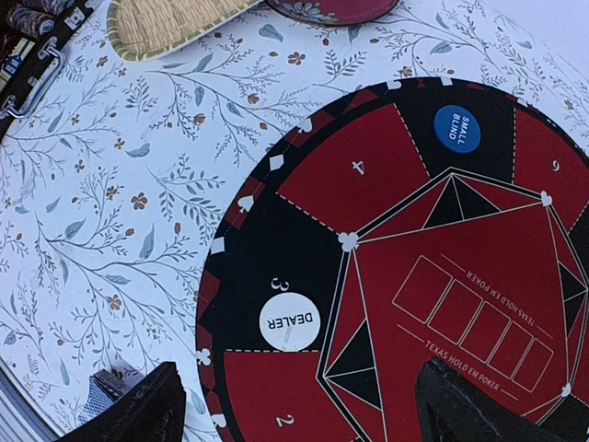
Query: distance from camera to the spot at pixel 508,103?
Result: About 25.8 cm.
Query: Please determine whether the spot at pixel 258,255 is closer to the camera than the spot at pixel 278,24.
Result: Yep.
Query: Let me check the distance from the spot at pixel 508,103 to the spot at pixel 118,125.
Result: About 40.3 cm.
Query: What is the distance between the camera and the spot at pixel 118,125?
Result: The camera is 27.6 cm from the spot at pixel 118,125.
